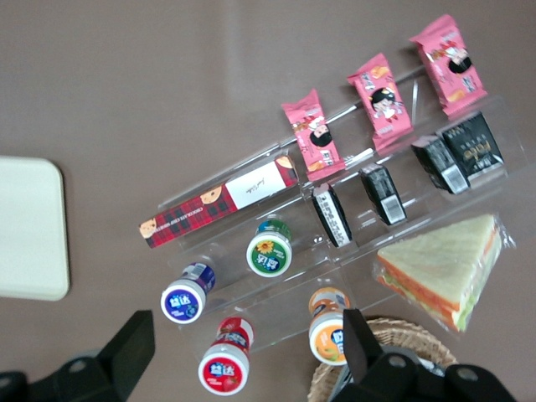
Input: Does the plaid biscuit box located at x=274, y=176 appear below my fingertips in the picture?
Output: No.
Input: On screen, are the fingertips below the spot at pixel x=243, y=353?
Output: No.
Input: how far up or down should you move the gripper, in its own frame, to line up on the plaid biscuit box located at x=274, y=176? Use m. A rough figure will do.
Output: Up: 0.05 metres.
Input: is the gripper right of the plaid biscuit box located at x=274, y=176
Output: No.
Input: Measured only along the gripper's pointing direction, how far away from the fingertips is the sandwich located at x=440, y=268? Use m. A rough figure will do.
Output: Approximately 0.17 metres.
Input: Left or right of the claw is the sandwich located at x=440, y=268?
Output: Right.
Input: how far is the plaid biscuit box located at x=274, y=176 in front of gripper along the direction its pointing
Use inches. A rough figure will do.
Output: Approximately 11 inches.
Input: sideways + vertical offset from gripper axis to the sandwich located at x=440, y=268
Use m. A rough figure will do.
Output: Right: 0.18 metres, then down: 0.04 metres.
